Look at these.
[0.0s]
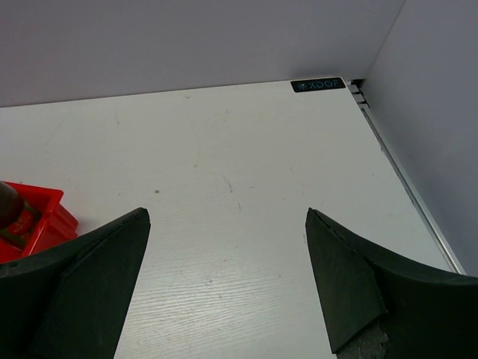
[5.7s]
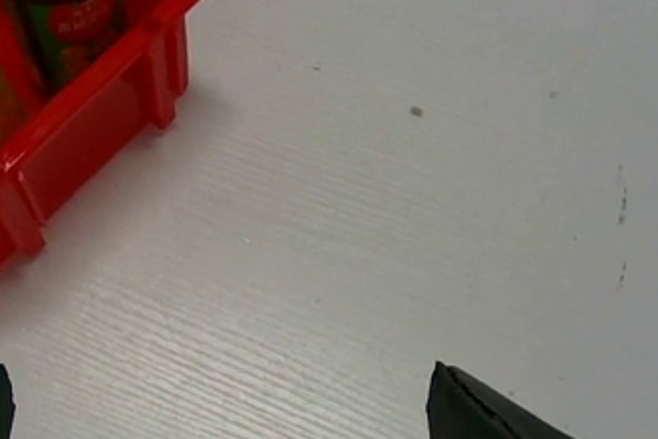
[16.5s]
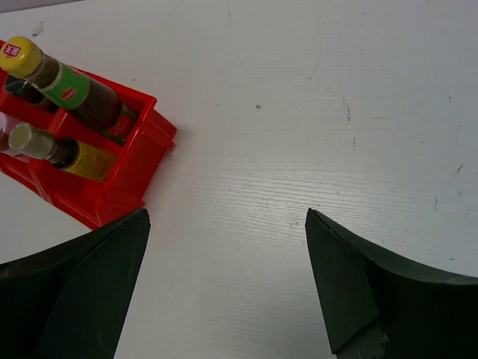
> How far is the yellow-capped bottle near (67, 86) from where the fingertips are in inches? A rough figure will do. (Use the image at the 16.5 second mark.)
about 9 inches
